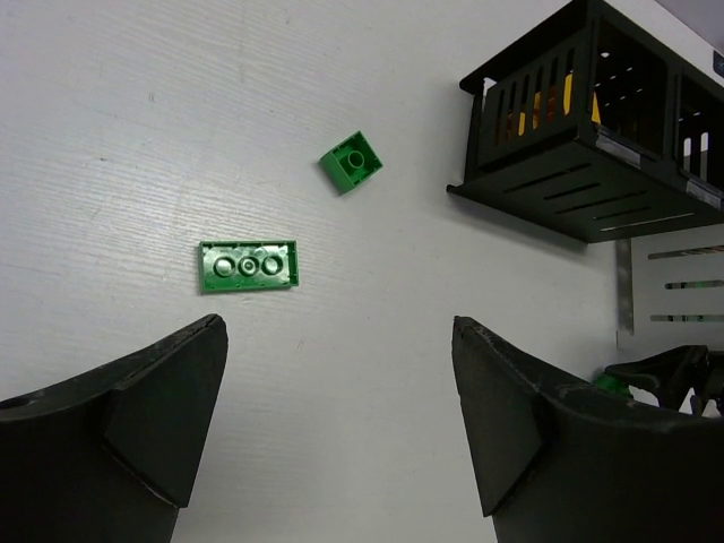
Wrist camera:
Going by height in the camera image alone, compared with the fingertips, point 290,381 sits lower.
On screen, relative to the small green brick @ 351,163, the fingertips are lower.
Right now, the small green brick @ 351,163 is 7.8 inches from the gripper tips.
